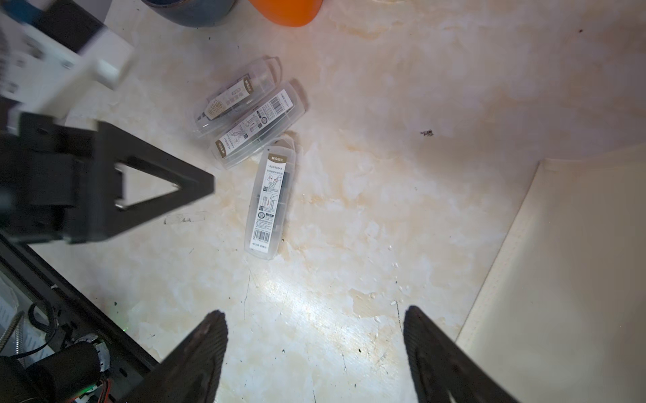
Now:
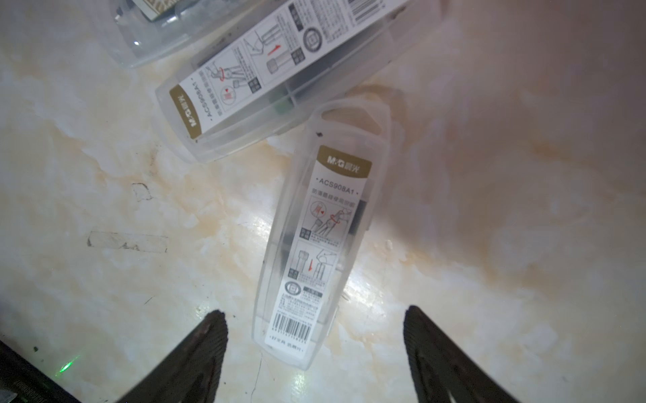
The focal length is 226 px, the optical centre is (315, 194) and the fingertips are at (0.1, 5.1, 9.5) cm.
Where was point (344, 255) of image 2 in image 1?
[282, 198]
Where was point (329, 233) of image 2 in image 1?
[274, 187]
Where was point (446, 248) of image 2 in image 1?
[326, 192]
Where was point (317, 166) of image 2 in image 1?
[268, 161]
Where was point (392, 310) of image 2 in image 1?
[309, 228]
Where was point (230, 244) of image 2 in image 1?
[235, 209]
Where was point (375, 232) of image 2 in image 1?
[297, 190]
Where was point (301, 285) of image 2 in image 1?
[265, 212]
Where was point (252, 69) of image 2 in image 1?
[245, 131]
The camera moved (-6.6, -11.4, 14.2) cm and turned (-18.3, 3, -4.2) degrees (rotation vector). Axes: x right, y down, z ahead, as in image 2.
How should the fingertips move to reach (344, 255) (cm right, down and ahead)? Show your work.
In image 1: (282, 198)
Lens distortion: small
Corrected for the turn = (282, 198) rotated by (18.3, -3, 4.2) degrees = (270, 120)
Parallax in y = 120 - 255 = -135 px
Pixels from centre = 120 - 194 = -74 px
Depth = (focal length * move down - pixels from centre * move ahead) / parallax = (226 * (-11.4) - (-74) * 14.2) / (-135) = (-2576.4 - (-1050.8)) / (-135) = -1525.6 / (-135) = 11.3 cm
Right of the camera: about 1.5 cm
Down from the camera: about 2.8 cm
From the fingertips = (right, down, depth) - fingertips = (1.5, 2.8, 11.3) - (0.1, 5.1, 9.5) = (1.4, -2.3, 1.8) cm
Would the fingertips close on that exact spot? no
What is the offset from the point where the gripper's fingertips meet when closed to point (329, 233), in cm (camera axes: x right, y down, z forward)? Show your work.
In image 1: (274, 187)
Lens distortion: small
Corrected for the turn = (274, 187) rotated by (18.3, -3, 4.2) degrees = (262, 107)
Parallax in y = 107 - 233 = -126 px
Pixels from centre = 107 - 194 = -87 px
Depth = (focal length * move down - pixels from centre * move ahead) / parallax = (226 * (-11.4) - (-87) * 14.2) / (-126) = (-2576.4 - (-1235.4)) / (-126) = -1341 / (-126) = 10.6 cm
Right of the camera = (x - centre x) * depth / focal length = (329 - 315) * 10.6 / 226 = 0.7 cm
Down from the camera = (y - centre y) * depth / focal length = (233 - 194) * 10.6 / 226 = 1.8 cm
From the fingertips = (right, down, depth) - fingertips = (0.7, 1.8, 10.6) - (0.1, 5.1, 9.5) = (0.6, -3.3, 1.1) cm
Would the fingertips close on that exact spot? no
